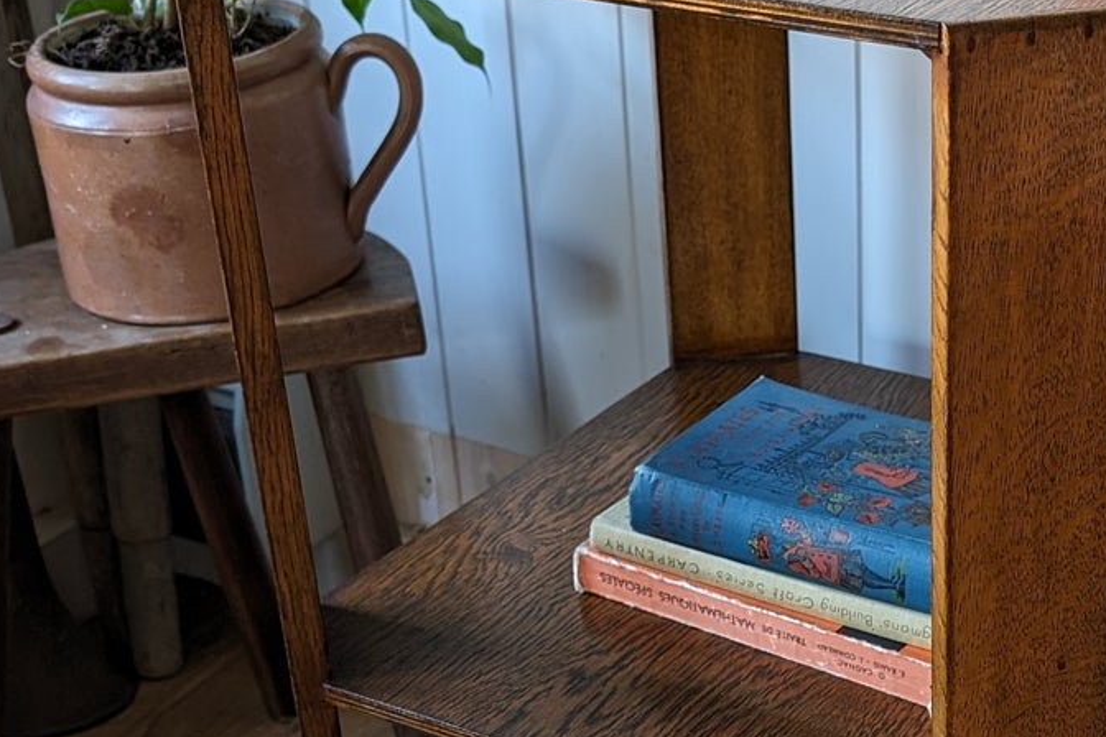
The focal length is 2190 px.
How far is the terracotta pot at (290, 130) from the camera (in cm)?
153.9
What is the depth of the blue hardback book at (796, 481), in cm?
132.2
